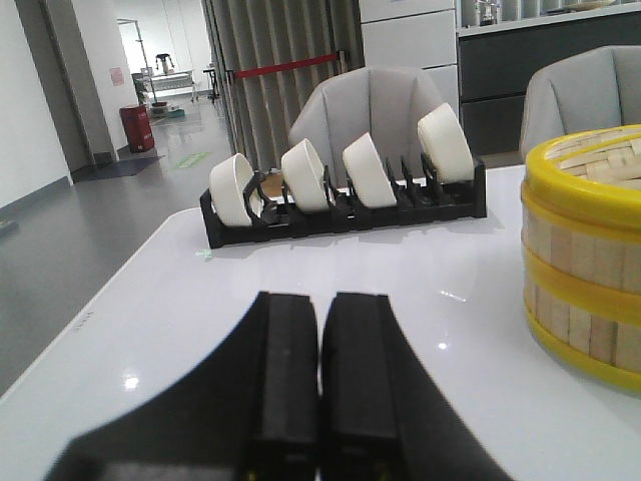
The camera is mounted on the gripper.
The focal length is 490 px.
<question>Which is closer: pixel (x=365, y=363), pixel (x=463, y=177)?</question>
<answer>pixel (x=365, y=363)</answer>
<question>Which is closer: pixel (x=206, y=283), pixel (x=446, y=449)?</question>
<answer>pixel (x=446, y=449)</answer>
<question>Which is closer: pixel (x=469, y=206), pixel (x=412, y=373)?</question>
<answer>pixel (x=412, y=373)</answer>
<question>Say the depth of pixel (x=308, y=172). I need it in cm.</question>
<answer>69.7</answer>
